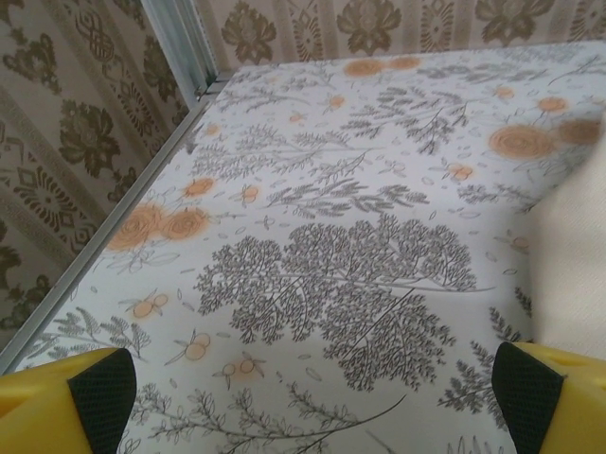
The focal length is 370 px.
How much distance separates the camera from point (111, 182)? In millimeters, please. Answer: 365 mm.
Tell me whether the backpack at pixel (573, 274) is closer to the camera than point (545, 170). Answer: yep
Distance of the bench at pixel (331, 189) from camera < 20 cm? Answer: nope
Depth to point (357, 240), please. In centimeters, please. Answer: The camera is 22.1 cm from point (357, 240).
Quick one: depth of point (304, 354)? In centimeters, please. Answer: That's 17.9 cm.
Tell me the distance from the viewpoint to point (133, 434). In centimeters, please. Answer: Looks like 16.7 cm.
